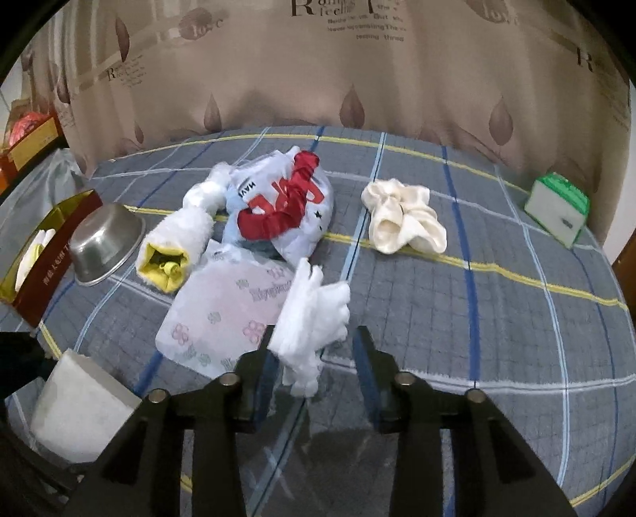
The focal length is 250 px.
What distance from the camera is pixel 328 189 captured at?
229 mm

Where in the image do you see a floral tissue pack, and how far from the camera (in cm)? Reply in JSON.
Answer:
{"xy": [227, 314], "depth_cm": 15.0}

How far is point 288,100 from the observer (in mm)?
362

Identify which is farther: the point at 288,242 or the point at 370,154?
the point at 370,154

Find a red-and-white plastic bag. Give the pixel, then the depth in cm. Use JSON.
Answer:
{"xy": [286, 207], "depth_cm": 16.6}

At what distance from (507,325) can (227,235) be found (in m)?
0.236

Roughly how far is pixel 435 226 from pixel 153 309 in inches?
9.68

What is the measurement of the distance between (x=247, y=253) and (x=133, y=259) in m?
0.146

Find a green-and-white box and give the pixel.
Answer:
(557, 211)

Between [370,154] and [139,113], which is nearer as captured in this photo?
[370,154]

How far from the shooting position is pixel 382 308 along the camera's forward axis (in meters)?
0.167

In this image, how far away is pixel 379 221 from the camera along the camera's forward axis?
7.10 inches

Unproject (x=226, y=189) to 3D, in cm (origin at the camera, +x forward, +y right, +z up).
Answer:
(23.5, -9.5, 8.4)

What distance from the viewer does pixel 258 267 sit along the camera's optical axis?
0.177 m

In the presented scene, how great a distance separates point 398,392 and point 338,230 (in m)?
0.171

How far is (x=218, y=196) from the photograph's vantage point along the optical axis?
9.17 inches

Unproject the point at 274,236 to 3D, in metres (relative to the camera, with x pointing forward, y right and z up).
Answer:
(0.165, -0.029, 0.023)

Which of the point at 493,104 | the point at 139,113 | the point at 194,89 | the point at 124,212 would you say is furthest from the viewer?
the point at 139,113

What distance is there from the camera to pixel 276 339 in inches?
3.92

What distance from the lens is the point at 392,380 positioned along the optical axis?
0.078 metres
